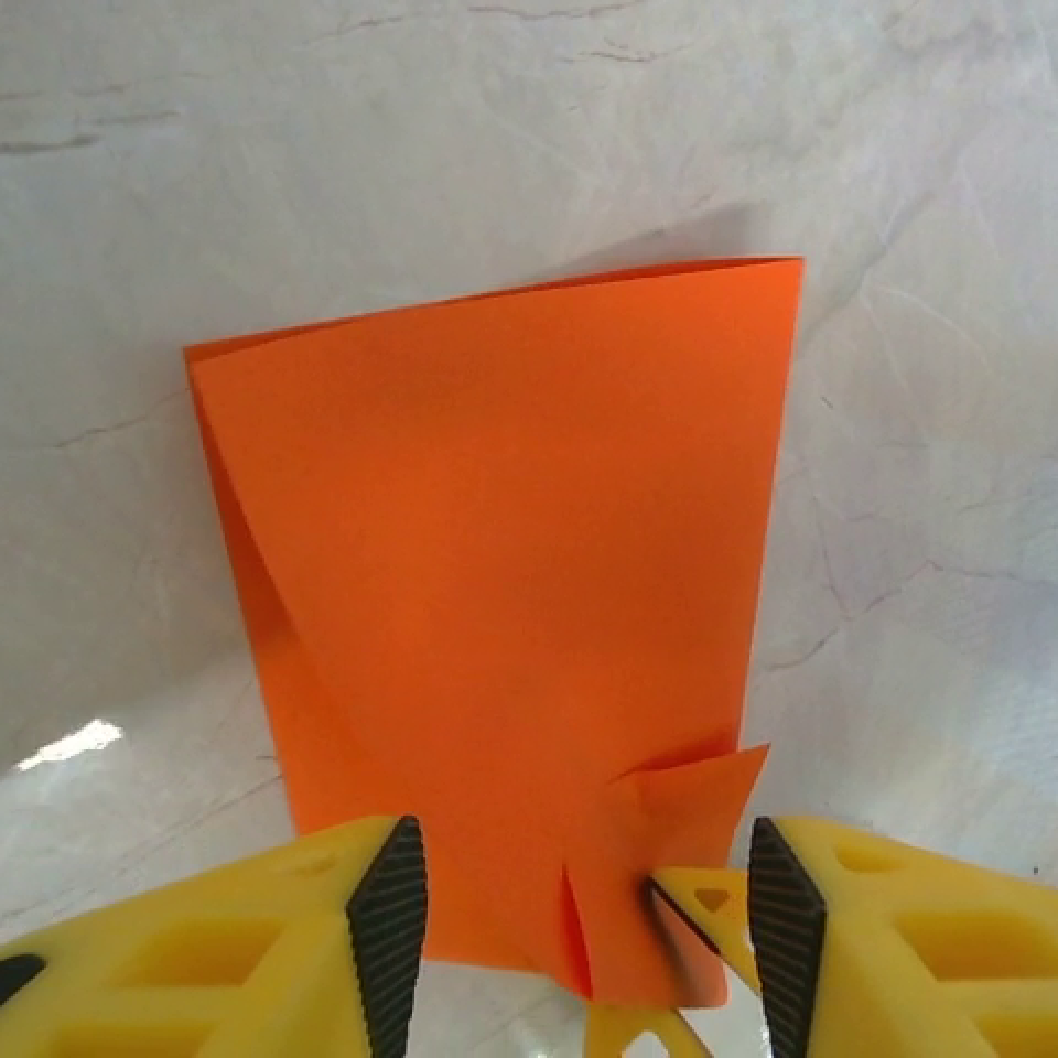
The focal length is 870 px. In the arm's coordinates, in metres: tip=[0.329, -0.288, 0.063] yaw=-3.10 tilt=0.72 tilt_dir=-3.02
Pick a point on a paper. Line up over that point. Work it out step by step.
Paper: pixel (494, 501)
Going straight down, the gripper lands at: (381, 692)
Gap right in the picture: about 0.020 m
Gap up in the picture: about 0.024 m
Picture right, in the arm's axes = (cos(yaw), sin(yaw)) = (cos(-3.10), sin(-3.10)) = (-0.999, -0.042)
Picture up, in the arm's axes = (-sin(yaw), cos(yaw)) = (0.042, -0.999)
Move = gap right * picture right + gap up * picture up = 0.020 * (-0.999, -0.042) + 0.024 * (0.042, -0.999) = (-0.019, -0.025) m
New position = tip + move = (0.329, -0.288) + (-0.019, -0.025) = (0.310, -0.313) m
Distance to move = sqrt((-0.019)^2 + (-0.025)^2) = 0.031 m
Lined up already (within 0.02 m)? 0.031 >= 0.02, so no
